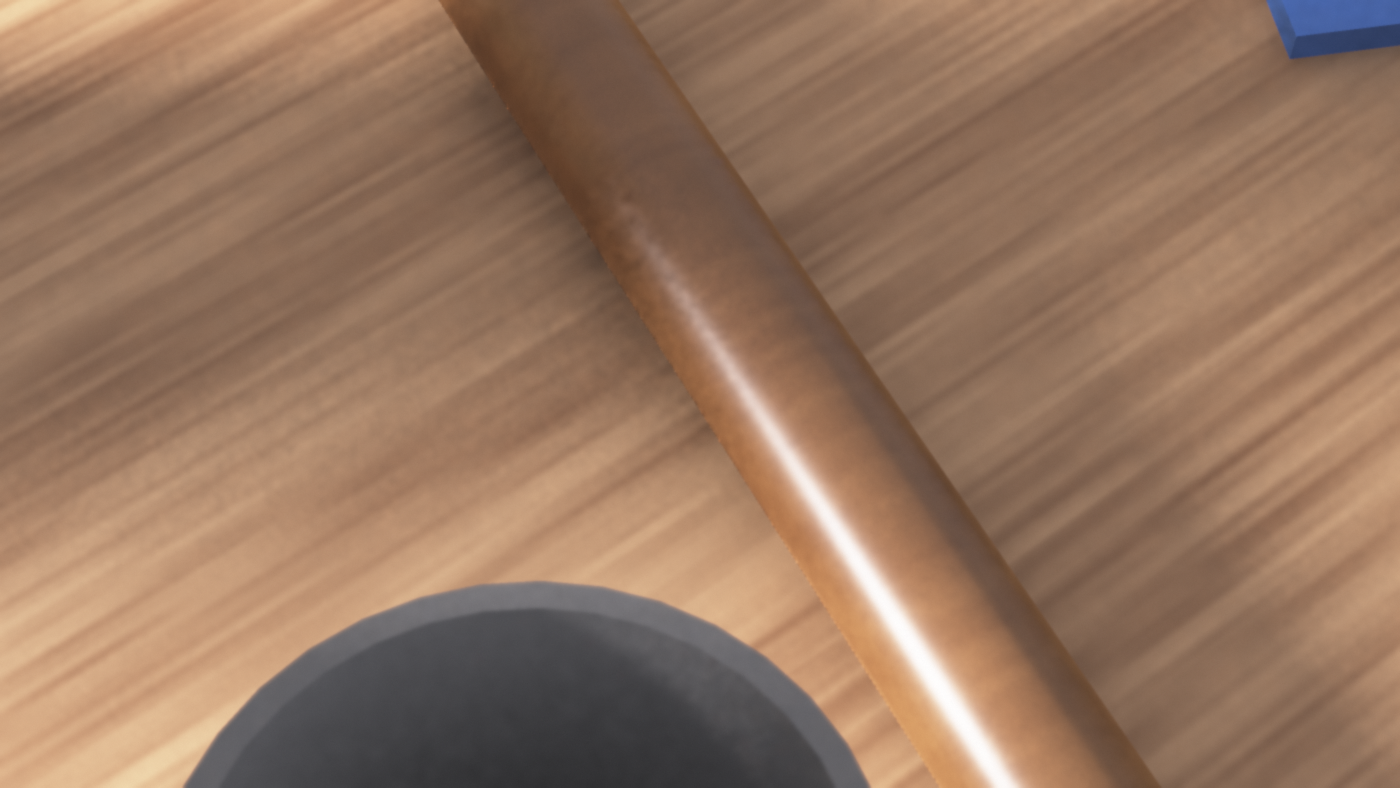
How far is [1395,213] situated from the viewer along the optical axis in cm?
42.1

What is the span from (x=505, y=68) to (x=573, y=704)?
0.17m

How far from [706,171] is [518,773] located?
0.14m

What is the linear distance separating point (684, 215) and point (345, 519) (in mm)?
68

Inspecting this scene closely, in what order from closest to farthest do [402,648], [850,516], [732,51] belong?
[402,648], [850,516], [732,51]

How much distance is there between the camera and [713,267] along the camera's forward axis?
382 millimetres

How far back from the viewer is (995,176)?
424mm

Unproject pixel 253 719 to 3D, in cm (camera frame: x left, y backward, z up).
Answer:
(4.2, -24.1, -3.0)

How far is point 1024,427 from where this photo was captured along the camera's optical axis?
0.40 meters

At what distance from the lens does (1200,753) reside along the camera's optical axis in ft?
1.20

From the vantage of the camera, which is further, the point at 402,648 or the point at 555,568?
the point at 555,568

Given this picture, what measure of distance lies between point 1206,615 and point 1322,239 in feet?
0.24

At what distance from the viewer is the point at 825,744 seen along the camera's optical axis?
0.788 ft

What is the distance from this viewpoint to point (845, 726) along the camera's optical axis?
36.7 centimetres

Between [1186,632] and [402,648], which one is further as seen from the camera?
[1186,632]

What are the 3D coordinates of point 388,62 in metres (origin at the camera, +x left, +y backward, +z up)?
(0.053, -0.437, 0.056)

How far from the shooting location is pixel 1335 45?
439 mm

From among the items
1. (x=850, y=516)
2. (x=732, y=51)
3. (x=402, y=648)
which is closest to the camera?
(x=402, y=648)

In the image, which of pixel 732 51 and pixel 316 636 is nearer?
pixel 316 636

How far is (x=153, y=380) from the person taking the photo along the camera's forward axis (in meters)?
0.40

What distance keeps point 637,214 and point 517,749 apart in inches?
5.46

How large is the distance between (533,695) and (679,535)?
12.6 cm

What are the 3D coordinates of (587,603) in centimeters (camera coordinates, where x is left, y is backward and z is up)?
(1.1, -24.8, -2.0)
